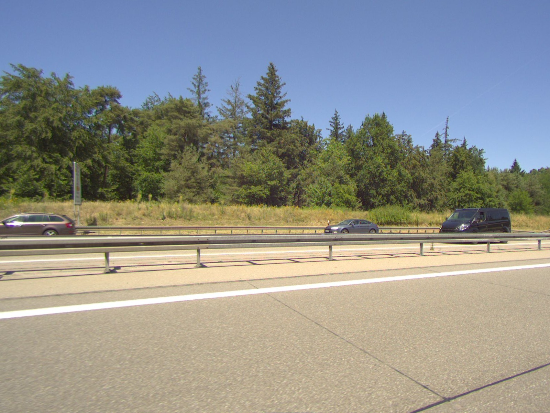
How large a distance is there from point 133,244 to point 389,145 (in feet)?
180

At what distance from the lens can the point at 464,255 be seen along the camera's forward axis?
1112 centimetres

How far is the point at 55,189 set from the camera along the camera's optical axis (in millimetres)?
35100

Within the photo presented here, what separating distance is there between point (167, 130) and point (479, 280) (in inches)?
1814

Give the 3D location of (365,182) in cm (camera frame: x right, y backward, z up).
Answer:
(1461, -5342, 371)

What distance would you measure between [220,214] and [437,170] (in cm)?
5039

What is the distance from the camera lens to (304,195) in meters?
56.6

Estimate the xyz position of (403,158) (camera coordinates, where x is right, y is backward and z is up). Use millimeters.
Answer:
(22190, -57076, 7875)

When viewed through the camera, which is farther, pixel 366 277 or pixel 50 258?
pixel 50 258

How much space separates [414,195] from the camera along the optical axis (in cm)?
5577

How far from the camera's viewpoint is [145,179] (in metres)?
44.3

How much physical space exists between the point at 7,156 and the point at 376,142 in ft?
165

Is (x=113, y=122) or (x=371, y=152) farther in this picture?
(x=371, y=152)

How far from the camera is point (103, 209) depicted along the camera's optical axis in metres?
27.2

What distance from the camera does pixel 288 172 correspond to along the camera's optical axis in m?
43.4

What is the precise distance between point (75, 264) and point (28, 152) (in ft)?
108

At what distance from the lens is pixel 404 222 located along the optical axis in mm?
39412

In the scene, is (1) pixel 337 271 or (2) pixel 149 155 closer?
(1) pixel 337 271

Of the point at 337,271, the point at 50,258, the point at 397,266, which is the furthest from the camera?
the point at 50,258

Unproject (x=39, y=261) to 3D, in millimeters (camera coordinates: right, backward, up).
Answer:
(-5880, -8822, -1313)

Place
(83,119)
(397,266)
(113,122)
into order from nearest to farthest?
(397,266), (83,119), (113,122)

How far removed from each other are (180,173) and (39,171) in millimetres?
13433

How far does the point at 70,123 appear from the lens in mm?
36859
